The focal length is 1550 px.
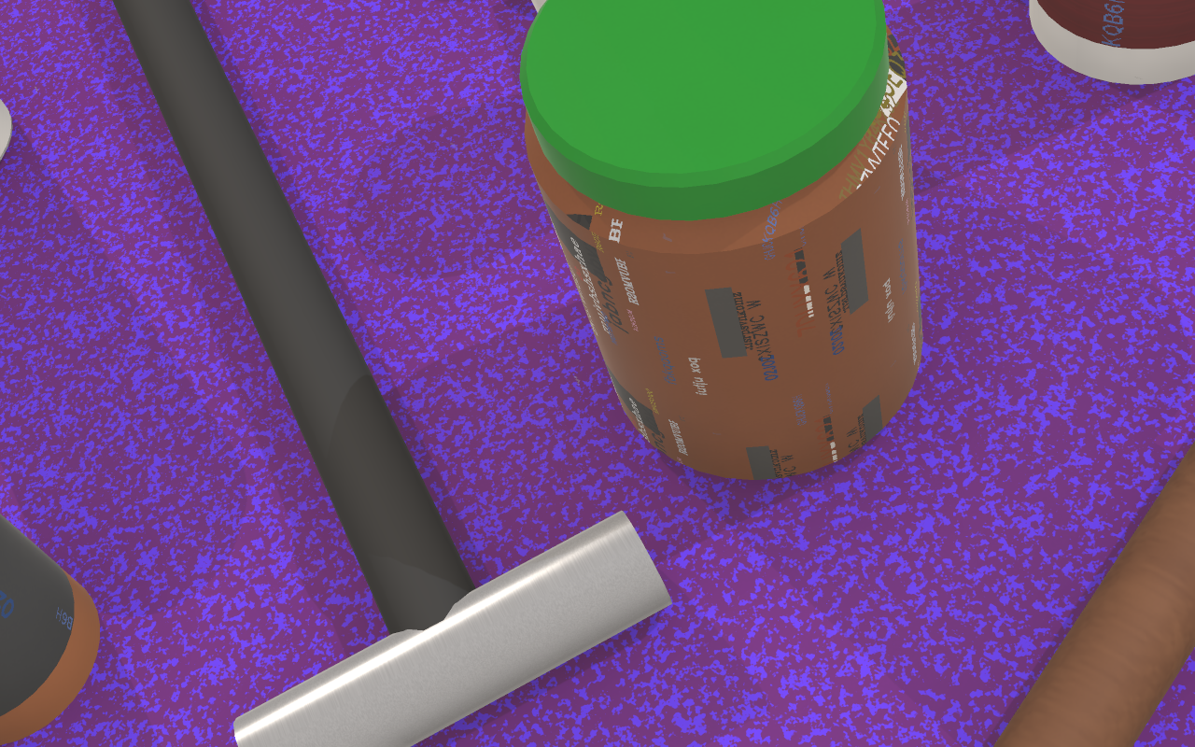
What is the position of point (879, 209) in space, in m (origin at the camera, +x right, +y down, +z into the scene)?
(0.062, -0.036, 0.342)

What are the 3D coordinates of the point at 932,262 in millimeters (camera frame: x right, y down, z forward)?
(95, -32, 443)

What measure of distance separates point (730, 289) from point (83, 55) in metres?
0.33

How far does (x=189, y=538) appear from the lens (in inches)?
17.54

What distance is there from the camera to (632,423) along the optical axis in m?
0.43

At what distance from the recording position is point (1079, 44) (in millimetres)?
459

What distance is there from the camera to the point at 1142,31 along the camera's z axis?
17.47 inches

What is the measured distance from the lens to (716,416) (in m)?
0.39

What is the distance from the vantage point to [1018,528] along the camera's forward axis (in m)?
0.39

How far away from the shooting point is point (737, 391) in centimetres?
37.4

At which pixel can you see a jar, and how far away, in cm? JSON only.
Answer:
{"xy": [734, 218], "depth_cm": 32.5}

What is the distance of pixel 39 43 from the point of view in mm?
579

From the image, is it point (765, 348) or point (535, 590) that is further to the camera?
point (535, 590)

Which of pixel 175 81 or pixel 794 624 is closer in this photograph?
pixel 794 624

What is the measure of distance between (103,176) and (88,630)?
0.18 meters

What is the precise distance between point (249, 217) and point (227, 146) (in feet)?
0.11

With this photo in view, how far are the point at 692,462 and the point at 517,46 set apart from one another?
7.19 inches

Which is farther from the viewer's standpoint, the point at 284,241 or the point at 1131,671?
the point at 284,241
